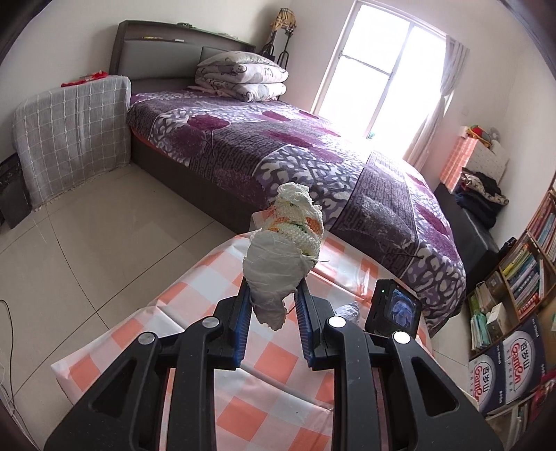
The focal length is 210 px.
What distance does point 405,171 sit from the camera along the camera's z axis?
47.78 inches

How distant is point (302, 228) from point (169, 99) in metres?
1.315

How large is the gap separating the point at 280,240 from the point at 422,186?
1.414m

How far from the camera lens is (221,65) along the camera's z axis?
117.7cm

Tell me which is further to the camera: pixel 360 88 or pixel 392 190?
pixel 360 88

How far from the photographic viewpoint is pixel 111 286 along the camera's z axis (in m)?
0.509

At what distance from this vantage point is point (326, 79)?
6.763ft

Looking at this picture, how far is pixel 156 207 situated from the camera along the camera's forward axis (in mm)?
822

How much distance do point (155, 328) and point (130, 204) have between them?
73.1cm

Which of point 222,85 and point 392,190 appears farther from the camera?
point 222,85

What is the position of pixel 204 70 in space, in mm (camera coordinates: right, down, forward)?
(-538, -1241, 1264)

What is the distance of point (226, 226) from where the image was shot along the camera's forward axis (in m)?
0.846

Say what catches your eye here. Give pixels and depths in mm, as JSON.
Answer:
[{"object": "checkered table", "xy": [194, 301], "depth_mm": 324}]

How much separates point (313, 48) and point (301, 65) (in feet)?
0.957

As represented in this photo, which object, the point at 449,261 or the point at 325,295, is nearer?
the point at 325,295

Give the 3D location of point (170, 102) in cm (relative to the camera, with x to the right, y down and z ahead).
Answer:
(-56.0, -68.8, 91.2)

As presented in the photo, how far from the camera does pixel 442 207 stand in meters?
1.652

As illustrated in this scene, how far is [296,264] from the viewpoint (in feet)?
0.323
